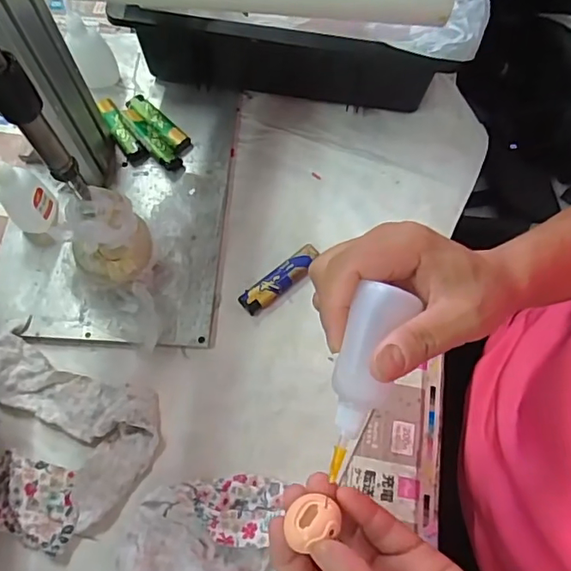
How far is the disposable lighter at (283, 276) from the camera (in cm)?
45.7
